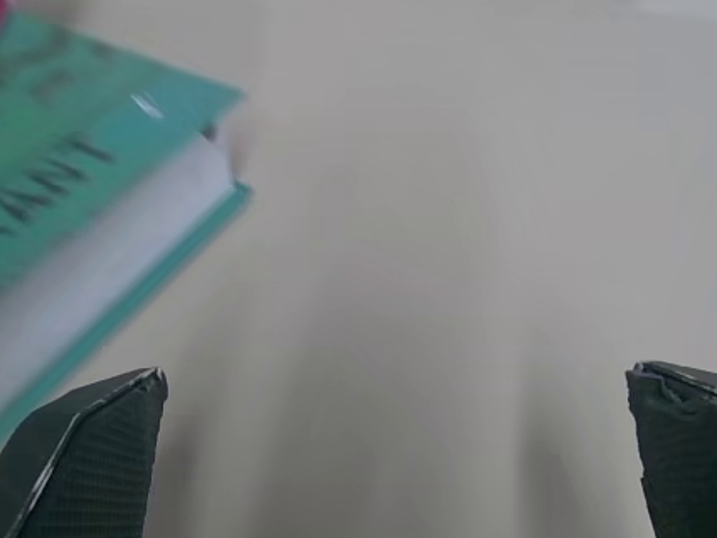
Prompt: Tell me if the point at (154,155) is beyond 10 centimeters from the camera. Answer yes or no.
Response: Yes.

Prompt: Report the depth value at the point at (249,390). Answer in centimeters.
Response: 13.5 centimeters.

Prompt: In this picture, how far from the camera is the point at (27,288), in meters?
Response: 0.131 meters.

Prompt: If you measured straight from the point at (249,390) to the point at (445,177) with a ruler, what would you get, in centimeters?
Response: 8.3 centimeters.

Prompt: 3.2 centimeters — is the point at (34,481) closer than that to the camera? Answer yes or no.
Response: No.

